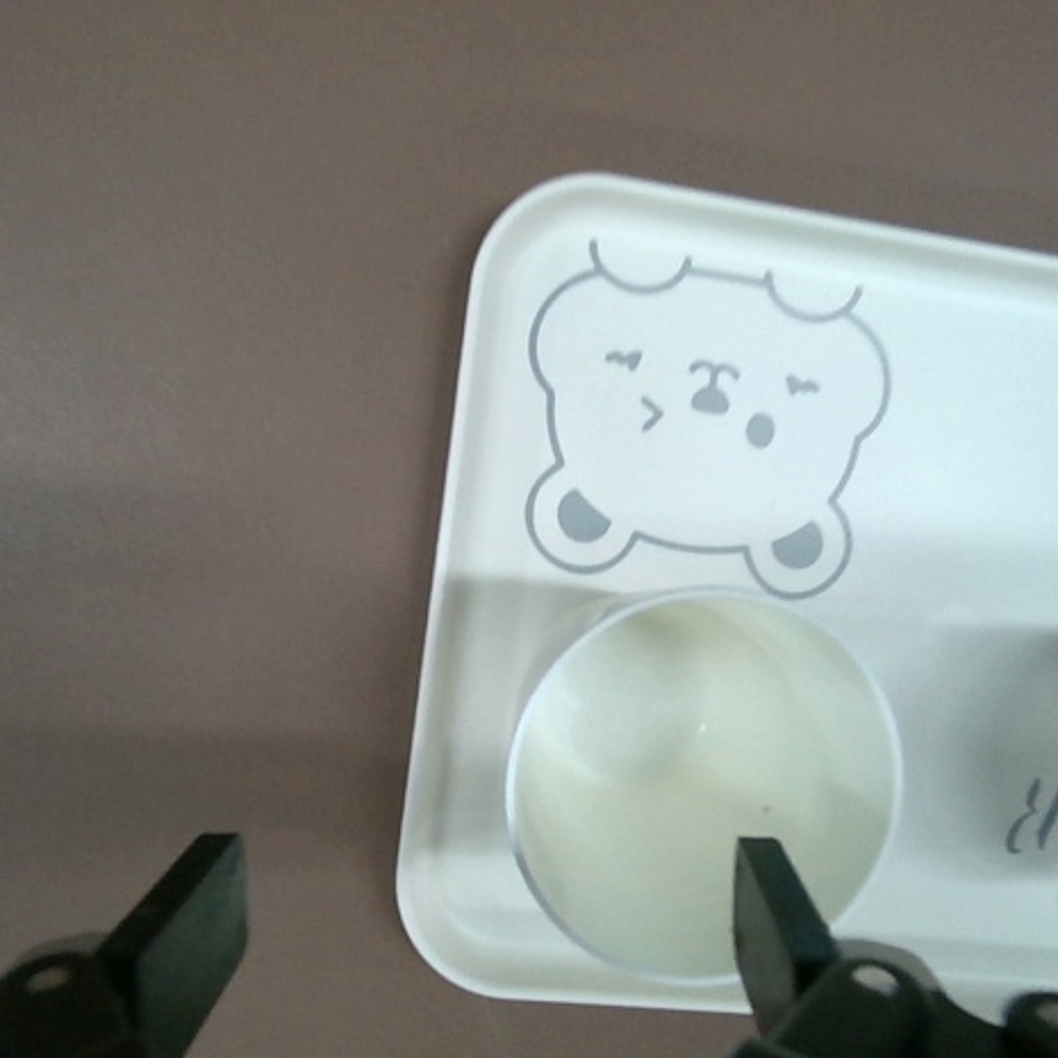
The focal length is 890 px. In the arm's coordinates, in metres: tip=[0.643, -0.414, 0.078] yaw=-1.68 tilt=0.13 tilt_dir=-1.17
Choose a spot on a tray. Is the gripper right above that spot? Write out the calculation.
Tray: pixel (988, 460)
Going straight down, the gripper lands at: (476, 781)
Error right in the image: about 0.150 m
Error up in the image: about 0.085 m
Image right, in the arm's axes = (cos(yaw), sin(yaw)) = (cos(-1.68), sin(-1.68)) = (-0.109, -0.994)
Image up, in the arm's axes = (-sin(yaw), cos(yaw)) = (0.994, -0.109)
Move = error right * image right + error up * image up = 0.150 * (-0.109, -0.994) + 0.085 * (0.994, -0.109) = (0.068, -0.158) m
New position = tip + move = (0.643, -0.414) + (0.068, -0.158) = (0.711, -0.572) m
Length of the move = sqrt(0.068^2 + (-0.158)^2) = 0.172 m
Lined up (within 0.02 m)? 0.172 >= 0.02, so no
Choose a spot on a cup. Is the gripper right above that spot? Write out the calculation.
Cup: pixel (706, 717)
Going straight down, the gripper lands at: (476, 781)
Error right in the image: about 0.064 m
Error up in the image: about 0.014 m
Image right, in the arm's axes = (cos(yaw), sin(yaw)) = (cos(-1.68), sin(-1.68)) = (-0.109, -0.994)
Image up, in the arm's axes = (-sin(yaw), cos(yaw)) = (0.994, -0.109)
Move = error right * image right + error up * image up = 0.064 * (-0.109, -0.994) + 0.014 * (0.994, -0.109) = (0.007, -0.065) m
New position = tip + move = (0.643, -0.414) + (0.007, -0.065) = (0.650, -0.479) m
Length of the move = sqrt(0.007^2 + (-0.065)^2) = 0.065 m
Lined up (within 0.02 m)? 0.065 >= 0.02, so no
